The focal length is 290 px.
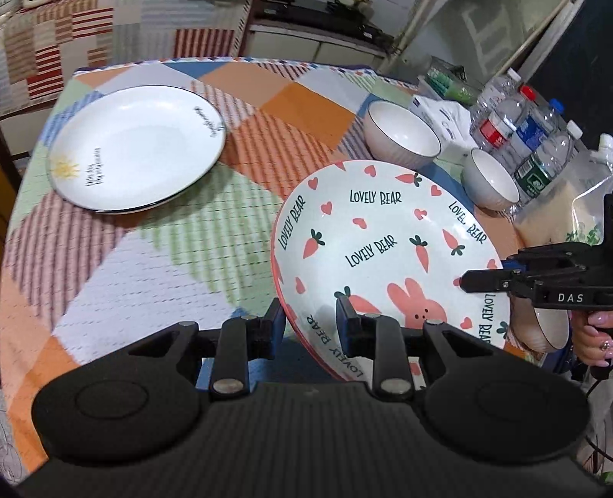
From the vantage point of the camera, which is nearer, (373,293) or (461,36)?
(373,293)

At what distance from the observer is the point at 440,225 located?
8.94 inches

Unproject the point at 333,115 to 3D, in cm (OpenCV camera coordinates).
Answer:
(3.7, -18.8, 41.7)

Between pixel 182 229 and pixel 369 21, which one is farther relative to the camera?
pixel 369 21

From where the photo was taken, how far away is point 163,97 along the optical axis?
0.289 m

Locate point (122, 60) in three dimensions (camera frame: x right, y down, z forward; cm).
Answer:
(-76.0, -71.7, 80.7)

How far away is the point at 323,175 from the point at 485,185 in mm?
310

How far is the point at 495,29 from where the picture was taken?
1.371 meters

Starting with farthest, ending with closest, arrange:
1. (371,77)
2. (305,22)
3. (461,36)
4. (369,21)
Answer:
(461,36), (369,21), (305,22), (371,77)

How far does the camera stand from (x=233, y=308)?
22.1 cm

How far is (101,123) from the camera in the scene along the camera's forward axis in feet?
0.821

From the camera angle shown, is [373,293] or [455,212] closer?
[373,293]

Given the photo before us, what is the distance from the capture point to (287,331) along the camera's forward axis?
0.739 feet

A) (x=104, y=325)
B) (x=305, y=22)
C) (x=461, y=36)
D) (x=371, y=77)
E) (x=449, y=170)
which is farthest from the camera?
(x=461, y=36)

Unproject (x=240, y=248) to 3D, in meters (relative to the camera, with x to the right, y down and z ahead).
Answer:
(-0.062, 0.011, 0.251)

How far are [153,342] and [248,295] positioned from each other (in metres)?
0.152

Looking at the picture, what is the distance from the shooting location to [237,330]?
0.300 feet

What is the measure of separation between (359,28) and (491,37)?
50.56 inches

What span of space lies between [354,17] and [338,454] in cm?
165.7

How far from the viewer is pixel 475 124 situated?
49.9 centimetres

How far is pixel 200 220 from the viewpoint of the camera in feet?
0.828

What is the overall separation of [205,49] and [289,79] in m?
0.826

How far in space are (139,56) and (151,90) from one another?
3.031ft
